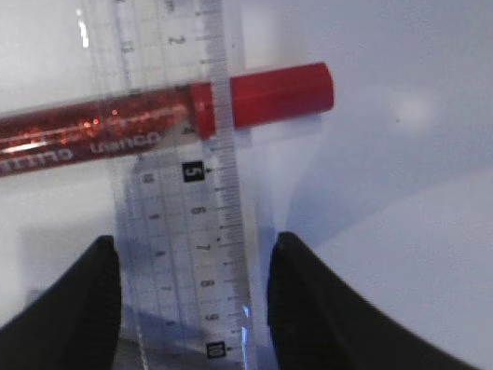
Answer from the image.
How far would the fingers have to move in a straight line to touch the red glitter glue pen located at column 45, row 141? 1.8 inches
